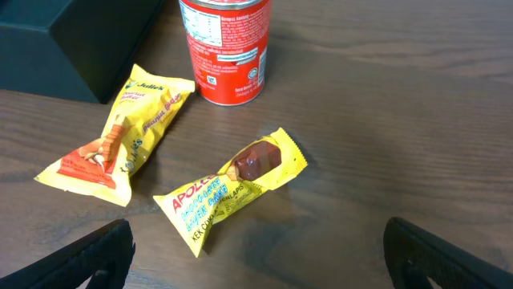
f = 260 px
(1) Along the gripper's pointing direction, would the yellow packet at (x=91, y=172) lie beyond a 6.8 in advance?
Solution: No.
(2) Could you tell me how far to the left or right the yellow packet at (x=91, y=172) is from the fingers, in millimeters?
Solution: Left 110 mm.
